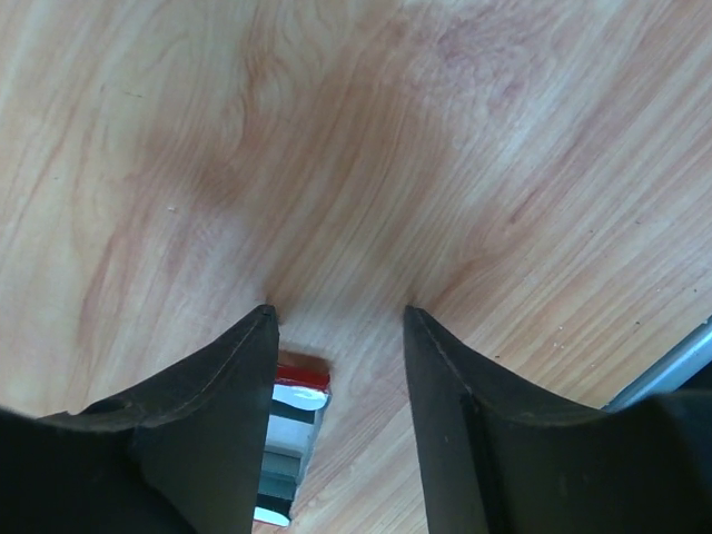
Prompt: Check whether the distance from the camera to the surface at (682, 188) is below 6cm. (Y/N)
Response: N

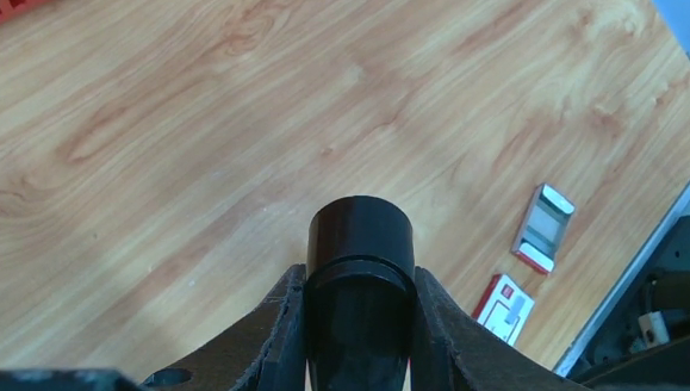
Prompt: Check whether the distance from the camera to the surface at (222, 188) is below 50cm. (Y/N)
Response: Y

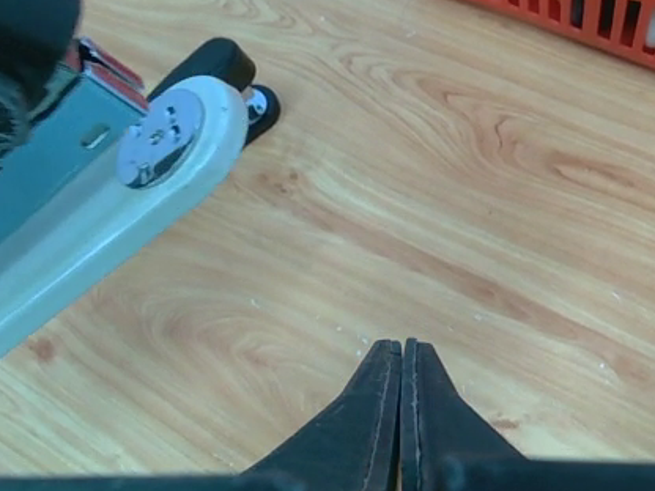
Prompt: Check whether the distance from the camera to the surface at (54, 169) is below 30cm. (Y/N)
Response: Y

